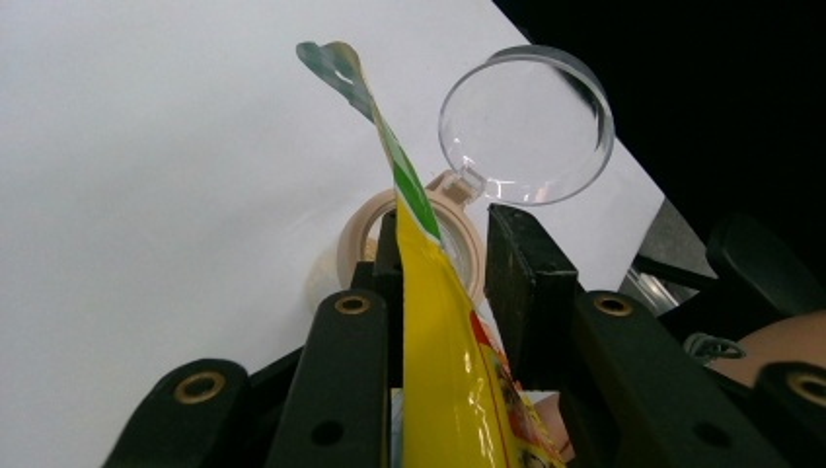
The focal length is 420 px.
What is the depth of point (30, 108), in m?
0.24
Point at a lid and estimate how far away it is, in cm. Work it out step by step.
Position in the image: (526, 119)
Endpoints: (459, 175), (597, 83)
Span in pixels = √((597 - 459)² + (175 - 83)²) = 166 px
True span ≈ 7.9 cm
Distance = focal length · true span / span in pixels = 420 · 7.9 / 166 = 20.0 cm
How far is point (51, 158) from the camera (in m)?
0.24
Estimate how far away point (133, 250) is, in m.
0.24
